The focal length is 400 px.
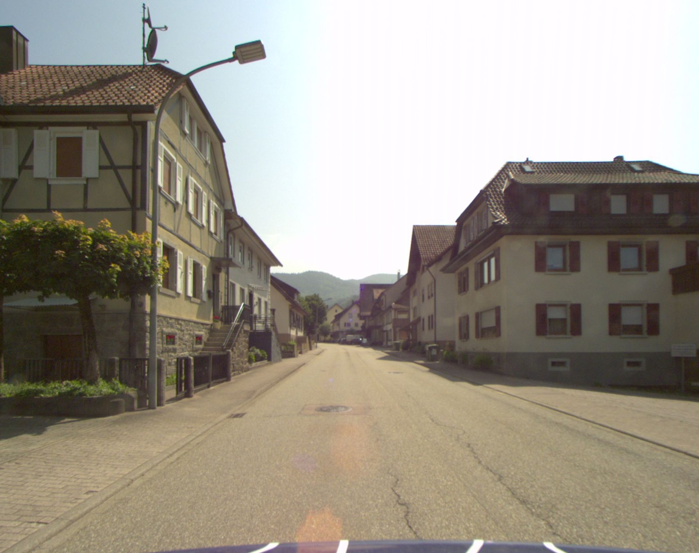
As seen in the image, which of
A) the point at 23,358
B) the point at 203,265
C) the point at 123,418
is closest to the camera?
the point at 123,418

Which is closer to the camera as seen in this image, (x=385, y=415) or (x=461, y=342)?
(x=385, y=415)

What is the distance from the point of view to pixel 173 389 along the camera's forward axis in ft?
36.8

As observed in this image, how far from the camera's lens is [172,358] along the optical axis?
1201cm

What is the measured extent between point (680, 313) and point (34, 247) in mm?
23961

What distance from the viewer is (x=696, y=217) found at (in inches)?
778

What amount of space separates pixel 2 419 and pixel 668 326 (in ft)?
80.1

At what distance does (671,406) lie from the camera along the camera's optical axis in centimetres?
1096

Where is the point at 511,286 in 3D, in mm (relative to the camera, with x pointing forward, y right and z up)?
(19008, 7596, -585)

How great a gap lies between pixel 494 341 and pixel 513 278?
11.1ft

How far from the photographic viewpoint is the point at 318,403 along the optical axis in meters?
9.90

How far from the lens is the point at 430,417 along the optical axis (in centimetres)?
795

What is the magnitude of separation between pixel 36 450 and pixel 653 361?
22846 millimetres

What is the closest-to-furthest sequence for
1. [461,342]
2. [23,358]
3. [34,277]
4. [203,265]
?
[34,277]
[23,358]
[203,265]
[461,342]

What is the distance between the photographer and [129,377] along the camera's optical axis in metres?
10.2

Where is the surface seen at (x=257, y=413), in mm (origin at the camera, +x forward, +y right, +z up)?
(8697, -2136, -3129)

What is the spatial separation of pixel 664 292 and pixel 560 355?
224 inches

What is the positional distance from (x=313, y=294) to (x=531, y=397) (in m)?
65.7

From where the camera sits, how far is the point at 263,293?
26.2 m

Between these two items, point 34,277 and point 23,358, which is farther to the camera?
point 23,358

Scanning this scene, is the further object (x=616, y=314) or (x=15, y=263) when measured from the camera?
(x=616, y=314)

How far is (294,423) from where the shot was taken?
7.54 metres

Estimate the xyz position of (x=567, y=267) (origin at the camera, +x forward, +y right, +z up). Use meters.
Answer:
(19.27, 10.29, 0.31)
